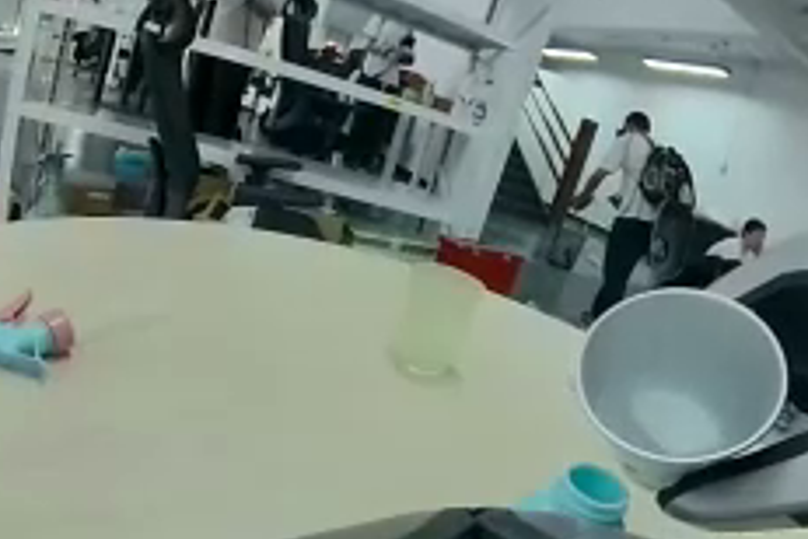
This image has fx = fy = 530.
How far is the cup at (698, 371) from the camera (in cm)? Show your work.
Actual size ≈ 8.0 cm
Edge pixels: (589, 415), (778, 339)
Size in pixels = √((778 − 589)² + (415 − 339)²) = 204 px
Distance from the camera = focal length × actual size / size in pixels = 530 × 8.0 / 204 = 20.8 cm
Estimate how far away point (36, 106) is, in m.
1.480
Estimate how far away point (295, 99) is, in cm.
260.8
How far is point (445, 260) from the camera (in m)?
2.283
